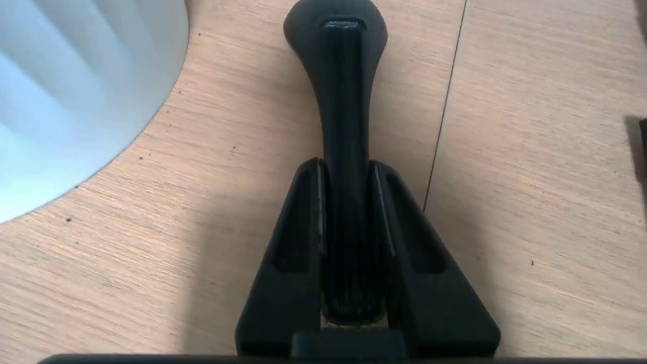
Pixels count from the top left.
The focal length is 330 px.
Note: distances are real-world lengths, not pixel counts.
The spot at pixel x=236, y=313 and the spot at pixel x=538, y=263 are 130 mm apart.
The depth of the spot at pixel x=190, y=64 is 166 mm.
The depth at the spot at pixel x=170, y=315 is 122 mm.
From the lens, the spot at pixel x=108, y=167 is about 142 mm away.
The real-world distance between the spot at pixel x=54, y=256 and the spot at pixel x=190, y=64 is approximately 103 mm.
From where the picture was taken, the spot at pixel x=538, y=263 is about 144 mm away.
